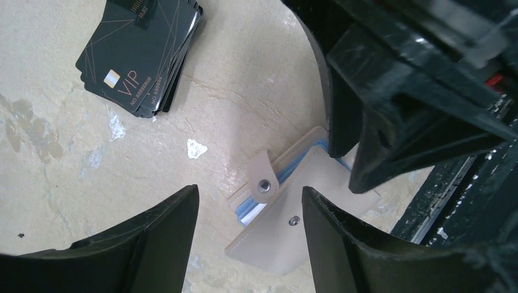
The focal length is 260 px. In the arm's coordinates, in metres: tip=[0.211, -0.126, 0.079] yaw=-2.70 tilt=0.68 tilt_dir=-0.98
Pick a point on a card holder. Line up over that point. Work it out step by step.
Card holder: at (269, 246)
Going straight down, the gripper lands at: (261, 166)
Error right in the image ≈ 0.009 m
Error up in the image ≈ -0.056 m
Image right, in the arm's axes = (cos(yaw), sin(yaw)) = (cos(-2.70), sin(-2.70)) = (-0.904, -0.427)
Image up, in the arm's axes = (-sin(yaw), cos(yaw)) = (0.427, -0.904)
Move = error right × image right + error up × image up = 0.009 × (-0.904, -0.427) + (-0.056) × (0.427, -0.904) = (-0.032, 0.047) m
Target = tip + move = (0.211, -0.126) + (-0.032, 0.047) = (0.179, -0.079) m
Length of the move = √((-0.032)² + 0.047²) = 0.057 m
Lined up before moving (within 0.02 m)? 0.057 ≥ 0.02, so no
